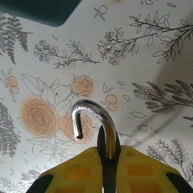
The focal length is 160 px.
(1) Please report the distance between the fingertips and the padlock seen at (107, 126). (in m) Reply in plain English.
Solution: Straight-line range from the fingertips to the padlock seen at (107, 126): 0.022 m.
